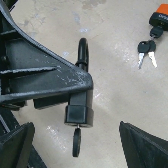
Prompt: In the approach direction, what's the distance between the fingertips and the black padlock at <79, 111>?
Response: 0.8 cm in the pointing direction.

